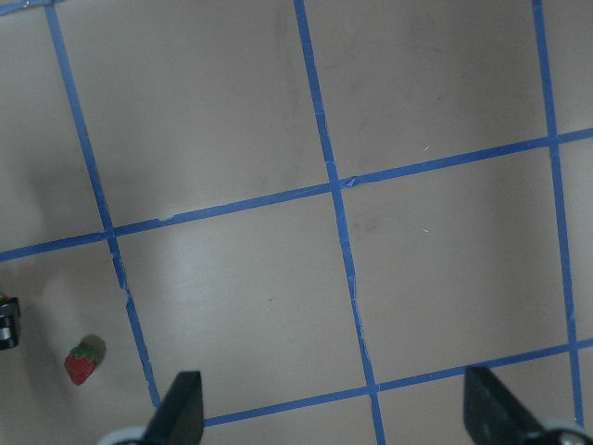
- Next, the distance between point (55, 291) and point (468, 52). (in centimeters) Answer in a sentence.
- distance from point (55, 291) to point (468, 52) is roughly 48.9 centimetres
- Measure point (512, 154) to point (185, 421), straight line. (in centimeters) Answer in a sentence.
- The distance of point (512, 154) from point (185, 421) is about 42.7 centimetres.
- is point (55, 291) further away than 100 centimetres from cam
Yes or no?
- no
